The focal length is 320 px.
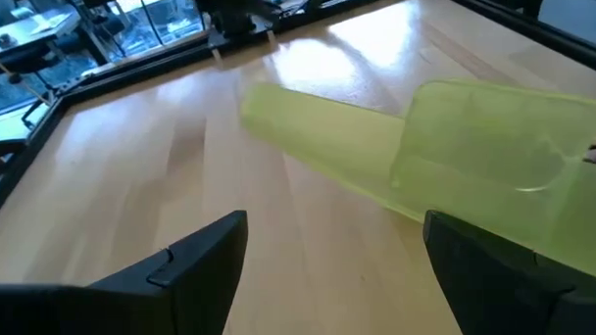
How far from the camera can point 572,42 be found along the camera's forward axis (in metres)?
0.360

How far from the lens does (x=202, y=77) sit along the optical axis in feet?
1.839

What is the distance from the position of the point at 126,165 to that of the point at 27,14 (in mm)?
2845

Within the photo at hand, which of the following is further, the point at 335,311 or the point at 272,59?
the point at 272,59

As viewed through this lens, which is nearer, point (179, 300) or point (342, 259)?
point (179, 300)

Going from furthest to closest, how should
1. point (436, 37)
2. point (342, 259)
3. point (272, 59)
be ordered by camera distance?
1. point (272, 59)
2. point (436, 37)
3. point (342, 259)

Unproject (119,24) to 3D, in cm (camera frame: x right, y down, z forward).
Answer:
(-120.3, -95.9, 212.1)

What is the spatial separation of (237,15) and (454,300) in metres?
0.599

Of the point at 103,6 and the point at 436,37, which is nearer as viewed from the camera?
the point at 436,37

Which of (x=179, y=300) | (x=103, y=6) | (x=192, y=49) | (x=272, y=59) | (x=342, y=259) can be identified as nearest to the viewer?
(x=179, y=300)

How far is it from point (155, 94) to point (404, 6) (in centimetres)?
46.8

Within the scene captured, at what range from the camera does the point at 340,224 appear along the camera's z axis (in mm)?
272

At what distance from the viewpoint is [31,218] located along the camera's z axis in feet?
1.282

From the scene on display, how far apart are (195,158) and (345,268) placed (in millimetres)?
241

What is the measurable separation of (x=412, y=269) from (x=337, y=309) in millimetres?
61

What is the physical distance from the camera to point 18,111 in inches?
117.56

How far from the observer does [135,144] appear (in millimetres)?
457

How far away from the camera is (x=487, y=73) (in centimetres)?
36.9

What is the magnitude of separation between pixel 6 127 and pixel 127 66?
3.181m

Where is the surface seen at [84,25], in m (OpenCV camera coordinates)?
(-1.211, -0.804, 1.789)

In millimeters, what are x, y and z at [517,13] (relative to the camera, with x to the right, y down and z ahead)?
(301, -212, 434)

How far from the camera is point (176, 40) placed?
0.680 metres

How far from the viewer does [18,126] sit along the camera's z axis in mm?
2780
